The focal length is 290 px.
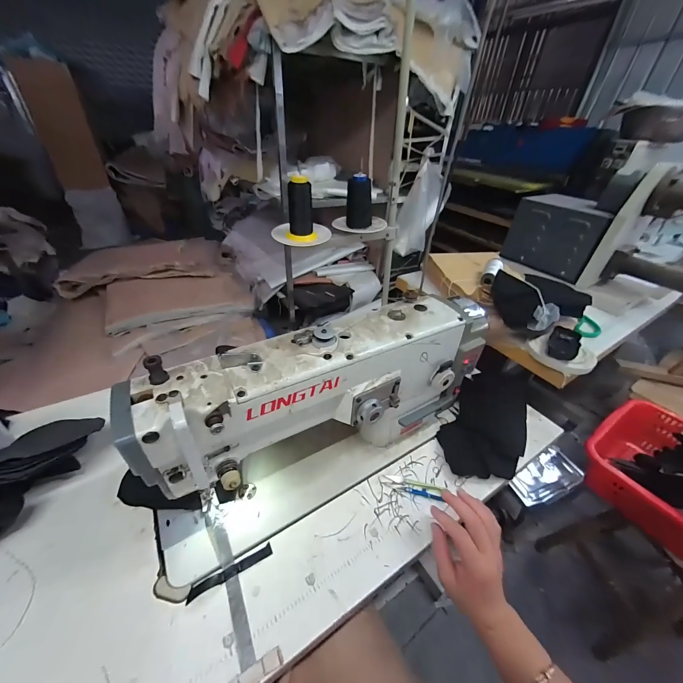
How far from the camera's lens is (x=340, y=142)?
1882 millimetres

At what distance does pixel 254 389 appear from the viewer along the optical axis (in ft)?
0.987

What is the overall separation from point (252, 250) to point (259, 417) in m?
1.711

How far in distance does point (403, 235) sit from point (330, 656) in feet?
5.092

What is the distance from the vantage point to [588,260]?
81.0 centimetres

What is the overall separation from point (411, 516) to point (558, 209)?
88.9 cm

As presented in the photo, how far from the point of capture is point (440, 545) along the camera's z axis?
1.198 ft

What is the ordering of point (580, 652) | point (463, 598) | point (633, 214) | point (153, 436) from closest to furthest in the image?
point (153, 436) < point (463, 598) < point (633, 214) < point (580, 652)

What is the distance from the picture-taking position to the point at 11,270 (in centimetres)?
154.4

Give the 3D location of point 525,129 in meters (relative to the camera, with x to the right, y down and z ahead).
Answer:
(1.293, -1.489, 2.042)

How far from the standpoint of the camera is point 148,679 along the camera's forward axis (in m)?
0.290

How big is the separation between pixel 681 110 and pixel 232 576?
255.5 cm

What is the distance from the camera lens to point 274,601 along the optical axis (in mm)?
341

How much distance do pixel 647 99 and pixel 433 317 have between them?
228.5cm

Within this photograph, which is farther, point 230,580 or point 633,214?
point 633,214

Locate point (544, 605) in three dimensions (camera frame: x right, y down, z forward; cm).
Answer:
(62.8, 81.8, 90.2)

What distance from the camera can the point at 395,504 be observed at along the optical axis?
0.437 metres

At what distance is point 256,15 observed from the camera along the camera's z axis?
895 millimetres

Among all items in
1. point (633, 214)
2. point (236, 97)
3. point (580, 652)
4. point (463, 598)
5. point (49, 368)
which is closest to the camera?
point (463, 598)

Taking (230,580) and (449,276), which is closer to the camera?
(230,580)

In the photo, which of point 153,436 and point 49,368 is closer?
point 153,436

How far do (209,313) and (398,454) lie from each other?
4.611ft

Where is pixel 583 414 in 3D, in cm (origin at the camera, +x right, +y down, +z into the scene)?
(107.4, 32.2, 129.1)
